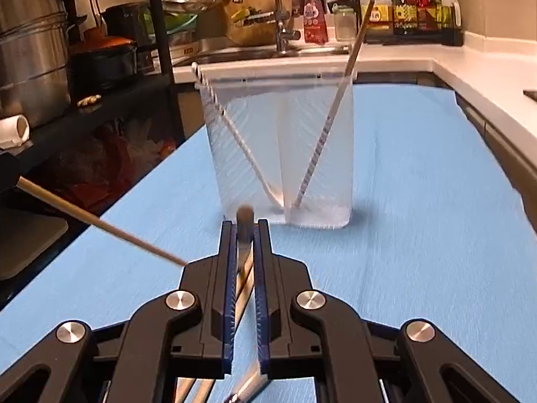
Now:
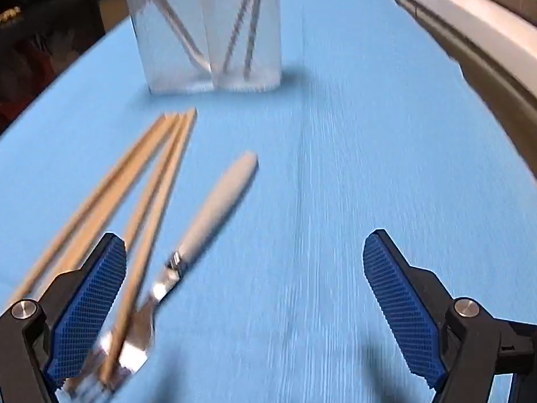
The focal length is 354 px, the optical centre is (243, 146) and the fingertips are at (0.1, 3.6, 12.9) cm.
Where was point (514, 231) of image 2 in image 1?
out of view
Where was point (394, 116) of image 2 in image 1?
[452, 262]
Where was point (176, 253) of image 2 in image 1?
[235, 395]
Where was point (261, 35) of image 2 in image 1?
[334, 176]
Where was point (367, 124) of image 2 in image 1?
[425, 270]
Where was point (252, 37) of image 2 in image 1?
[325, 177]
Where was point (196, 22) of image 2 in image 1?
[271, 152]
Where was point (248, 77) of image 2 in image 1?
[319, 214]
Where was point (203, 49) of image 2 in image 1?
[277, 181]
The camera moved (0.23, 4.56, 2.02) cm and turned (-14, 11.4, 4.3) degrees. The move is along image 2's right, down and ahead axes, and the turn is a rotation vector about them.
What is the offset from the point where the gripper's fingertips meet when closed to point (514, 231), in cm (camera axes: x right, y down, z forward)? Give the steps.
Match in image 1: out of view, so can't triangulate
Estimated depth ≈ 17.2 cm
Right of the camera ≈ 17.4 cm
Down from the camera ≈ 5.4 cm
From the fingertips = (right, down, depth) - fingertips = (17.4, 5.4, 17.2) - (0.1, 3.6, 12.9) = (17.3, 1.8, 4.3) cm
If I closed now, would that point be between the fingertips? no
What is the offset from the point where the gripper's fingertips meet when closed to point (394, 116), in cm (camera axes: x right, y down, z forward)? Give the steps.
Match in image 1: (452, 262)
Lens distortion: too large to triangulate
Estimated depth ≈ 28.5 cm
Right of the camera ≈ 13.0 cm
Down from the camera ≈ -2.6 cm
From the fingertips = (right, down, depth) - fingertips = (13.0, -2.6, 28.5) - (0.1, 3.6, 12.9) = (12.9, -6.2, 15.6) cm
If I closed now, would that point be between the fingertips? no
